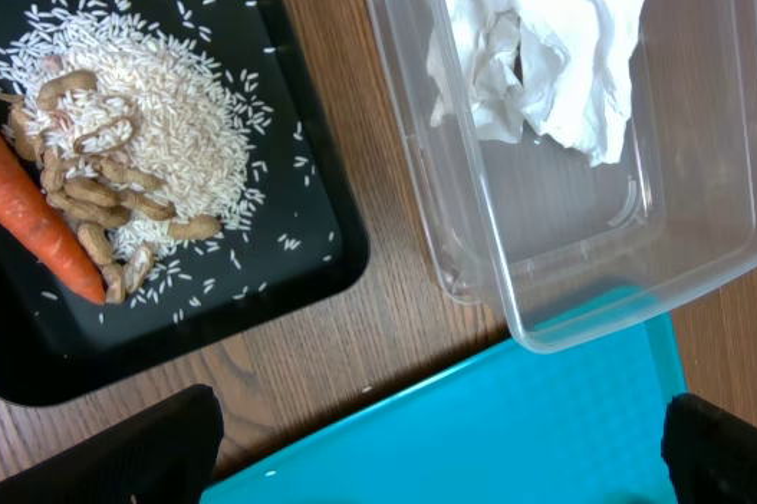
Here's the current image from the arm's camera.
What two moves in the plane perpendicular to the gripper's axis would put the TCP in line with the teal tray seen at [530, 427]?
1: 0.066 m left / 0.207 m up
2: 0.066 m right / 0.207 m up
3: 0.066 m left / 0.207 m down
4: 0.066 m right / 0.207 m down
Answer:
4: 0.066 m right / 0.207 m down
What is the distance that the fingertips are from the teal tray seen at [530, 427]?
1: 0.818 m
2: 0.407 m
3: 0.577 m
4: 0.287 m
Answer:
4: 0.287 m
